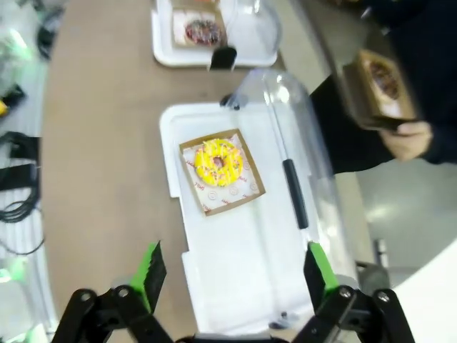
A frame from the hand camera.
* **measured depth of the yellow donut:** 19.3 inches
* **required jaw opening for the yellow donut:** 3.5 inches
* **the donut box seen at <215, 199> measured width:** 5.2 inches
